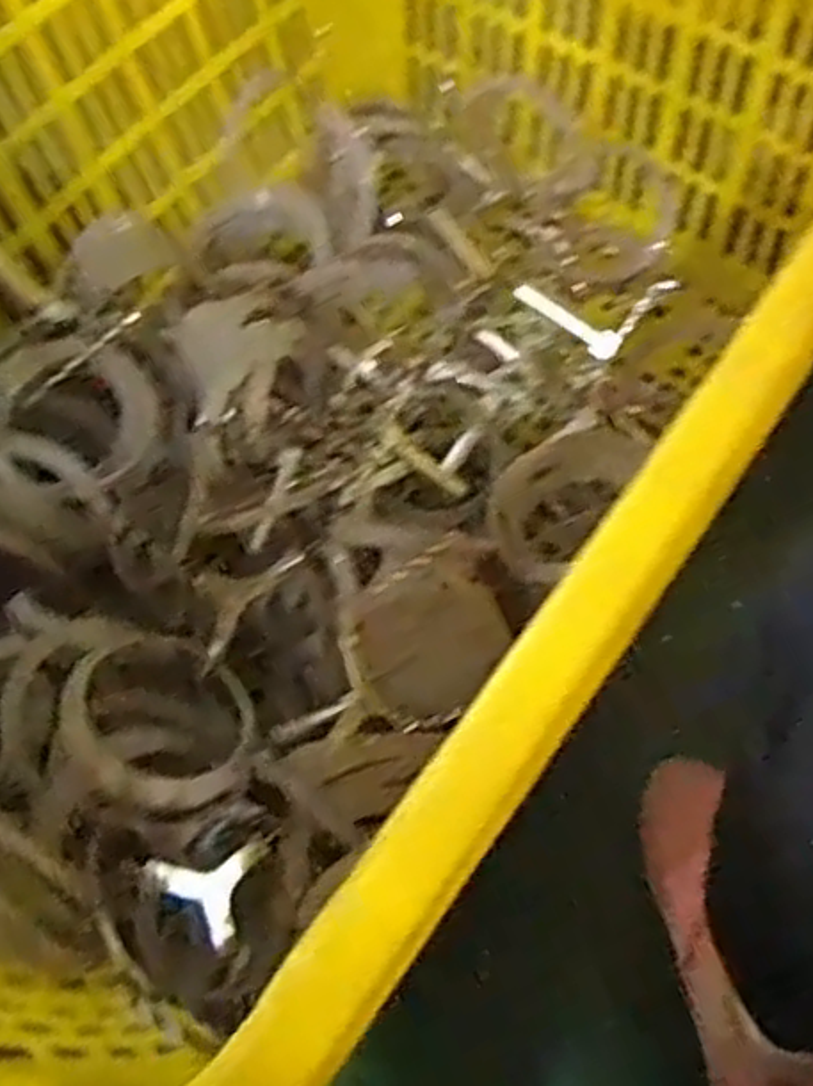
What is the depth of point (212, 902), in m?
0.66
